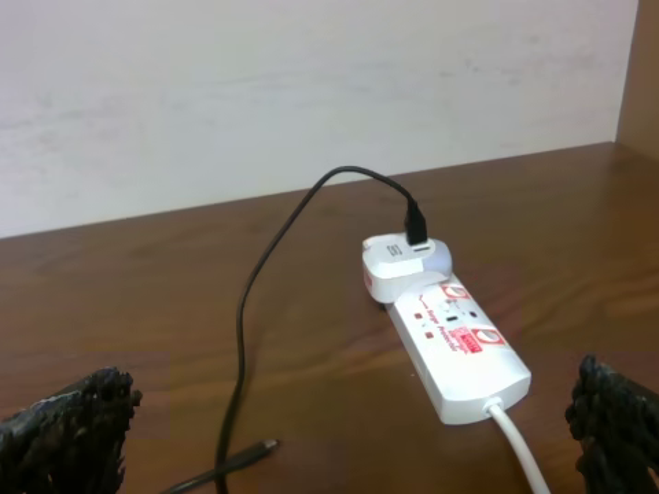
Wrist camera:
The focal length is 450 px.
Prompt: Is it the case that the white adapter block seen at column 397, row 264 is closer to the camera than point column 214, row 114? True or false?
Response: true

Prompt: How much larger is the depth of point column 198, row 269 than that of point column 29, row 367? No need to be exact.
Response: 0.10 meters

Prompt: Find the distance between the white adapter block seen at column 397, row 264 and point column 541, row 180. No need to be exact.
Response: 0.34 meters

